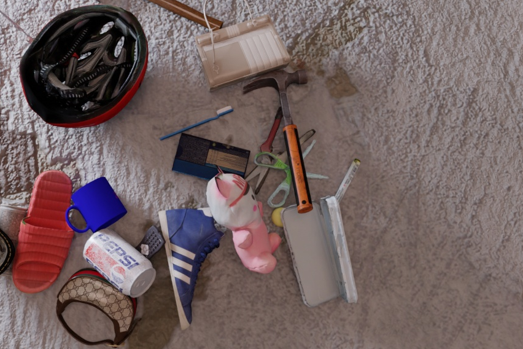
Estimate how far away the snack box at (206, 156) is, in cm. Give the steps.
Edge pixels: (176, 151), (246, 169)
True span across the line of sight ≈ 14.9 cm
Span in pixels = sqrt((246 - 176)^2 + (169 - 151)^2) = 72 px
Focal length ≈ 560 px
Depth = focal length * true span / span in pixels = 560 * 14.9 / 72 = 115.9 cm
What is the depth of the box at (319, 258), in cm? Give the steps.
Edge pixels: (327, 196), (348, 302)
True span across the line of sight ≈ 21.2 cm
Span in pixels = sqrt((348 - 327)^2 + (302 - 196)^2) = 108 px
Depth = focal length * true span / span in pixels = 560 * 21.2 / 108 = 109.9 cm
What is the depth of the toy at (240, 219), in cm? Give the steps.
Edge pixels: (215, 175), (275, 268)
True span across the line of sight ≈ 21.3 cm
Span in pixels = sqrt((275 - 215)^2 + (268 - 175)^2) = 111 px
Depth = focal length * true span / span in pixels = 560 * 21.3 / 111 = 107.5 cm
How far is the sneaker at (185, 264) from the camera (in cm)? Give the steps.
Edge pixels: (164, 210), (187, 327)
True span across the line of sight ≈ 23.5 cm
Span in pixels = sqrt((187 - 164)^2 + (327 - 210)^2) = 119 px
Depth = focal length * true span / span in pixels = 560 * 23.5 / 119 = 110.6 cm
